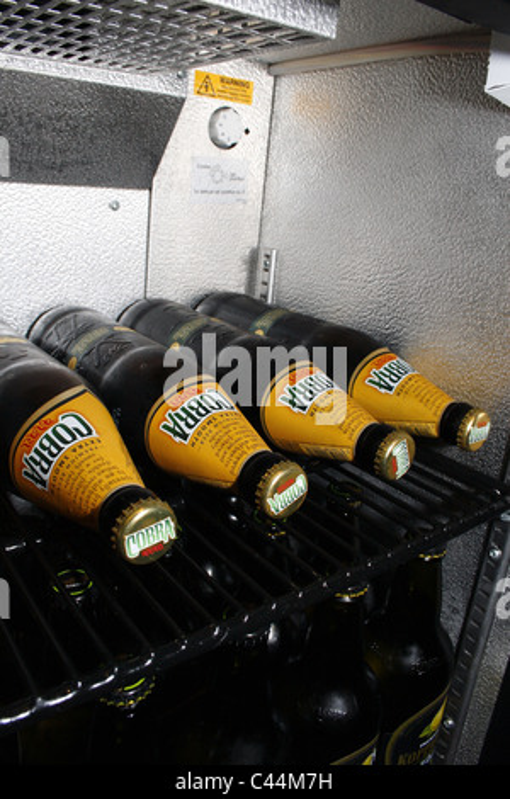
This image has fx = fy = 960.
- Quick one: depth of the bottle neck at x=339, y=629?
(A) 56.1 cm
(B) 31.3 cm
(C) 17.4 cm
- (A) 56.1 cm
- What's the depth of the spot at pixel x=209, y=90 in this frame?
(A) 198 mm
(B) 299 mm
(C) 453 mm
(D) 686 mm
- (D) 686 mm
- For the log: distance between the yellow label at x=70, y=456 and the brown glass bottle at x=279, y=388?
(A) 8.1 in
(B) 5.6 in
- (B) 5.6 in
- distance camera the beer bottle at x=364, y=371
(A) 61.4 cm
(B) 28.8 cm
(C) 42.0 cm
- (A) 61.4 cm
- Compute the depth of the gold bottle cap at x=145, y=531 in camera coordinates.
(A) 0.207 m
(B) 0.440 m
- (B) 0.440 m
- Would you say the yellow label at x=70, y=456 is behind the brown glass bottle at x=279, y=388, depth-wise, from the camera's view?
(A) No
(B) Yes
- (A) No
